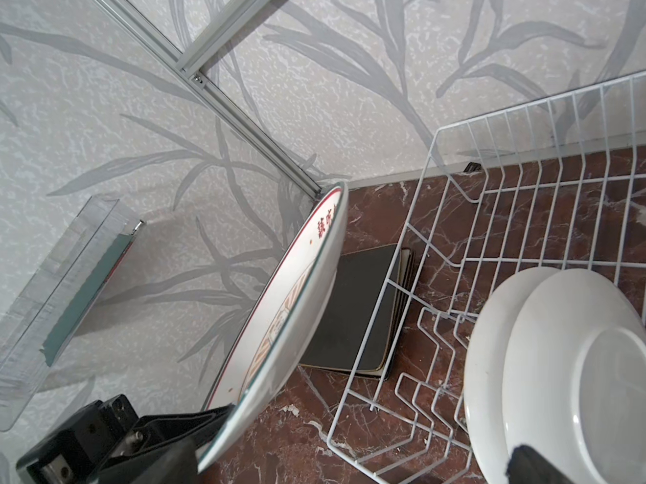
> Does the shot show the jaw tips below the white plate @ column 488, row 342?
Yes.
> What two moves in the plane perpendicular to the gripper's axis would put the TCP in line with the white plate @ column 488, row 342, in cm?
The gripper should go 11.1 centimetres right and 7.3 centimetres down.
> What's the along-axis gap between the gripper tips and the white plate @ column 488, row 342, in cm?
Around 14.0 centimetres forward.
